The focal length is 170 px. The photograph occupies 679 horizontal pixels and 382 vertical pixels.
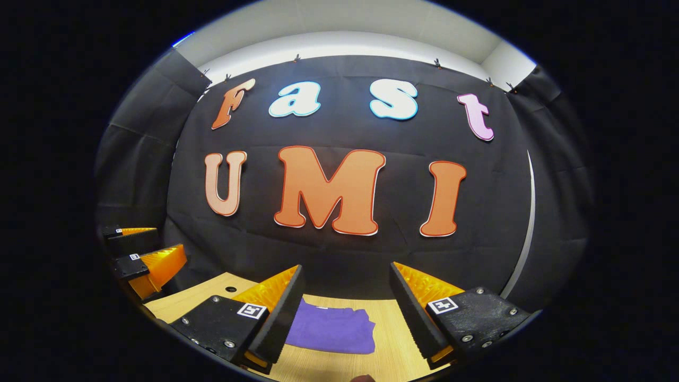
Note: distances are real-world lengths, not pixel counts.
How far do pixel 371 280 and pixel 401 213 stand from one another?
0.995 ft

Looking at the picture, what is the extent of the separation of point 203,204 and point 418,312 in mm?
824

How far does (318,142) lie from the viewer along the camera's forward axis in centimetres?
52.2

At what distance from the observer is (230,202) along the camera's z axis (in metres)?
0.561

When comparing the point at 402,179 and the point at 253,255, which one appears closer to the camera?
the point at 402,179

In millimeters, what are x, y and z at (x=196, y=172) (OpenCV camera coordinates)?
(-671, -124, 577)

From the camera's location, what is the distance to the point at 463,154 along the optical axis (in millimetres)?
487

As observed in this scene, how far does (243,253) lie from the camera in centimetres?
57.5

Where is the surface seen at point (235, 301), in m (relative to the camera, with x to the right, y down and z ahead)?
(-0.058, 0.066, 0.062)

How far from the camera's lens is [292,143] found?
52.9 cm

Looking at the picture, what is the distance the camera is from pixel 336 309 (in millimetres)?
525

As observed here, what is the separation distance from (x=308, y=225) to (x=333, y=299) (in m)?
0.401

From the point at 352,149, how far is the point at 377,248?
0.366 metres

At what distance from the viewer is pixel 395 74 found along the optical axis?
50.0 centimetres

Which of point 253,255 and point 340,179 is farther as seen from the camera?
point 253,255

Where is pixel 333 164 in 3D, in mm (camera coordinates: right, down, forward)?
(-23, -109, 515)

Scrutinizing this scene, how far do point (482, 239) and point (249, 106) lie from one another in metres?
1.159

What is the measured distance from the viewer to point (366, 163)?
0.506 meters

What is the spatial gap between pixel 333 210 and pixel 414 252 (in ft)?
1.067

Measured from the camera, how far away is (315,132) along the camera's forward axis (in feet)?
1.719
